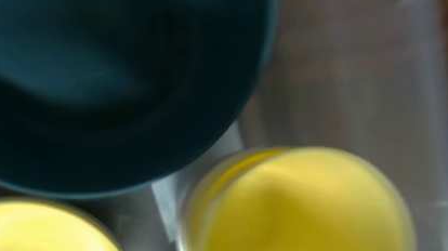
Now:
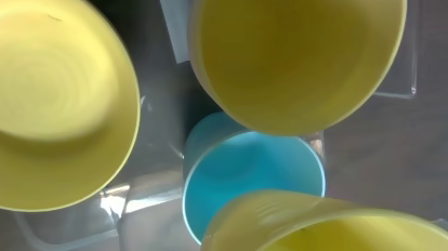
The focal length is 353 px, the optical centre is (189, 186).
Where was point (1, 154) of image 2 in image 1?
out of view
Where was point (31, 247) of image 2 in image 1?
out of view
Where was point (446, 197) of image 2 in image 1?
out of view
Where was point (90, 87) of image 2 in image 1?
out of view
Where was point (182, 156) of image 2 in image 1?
out of view
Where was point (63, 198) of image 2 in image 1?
out of view
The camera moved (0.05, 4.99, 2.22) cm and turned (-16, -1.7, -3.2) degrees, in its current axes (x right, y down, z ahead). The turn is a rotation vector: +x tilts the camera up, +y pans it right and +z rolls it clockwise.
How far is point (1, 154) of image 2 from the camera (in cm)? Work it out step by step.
Same point in image 1: out of view, so can't triangulate
Depth ≈ 21.8 cm
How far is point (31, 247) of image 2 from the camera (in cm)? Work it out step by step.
Same point in image 1: out of view, so can't triangulate
Depth ≈ 28.5 cm
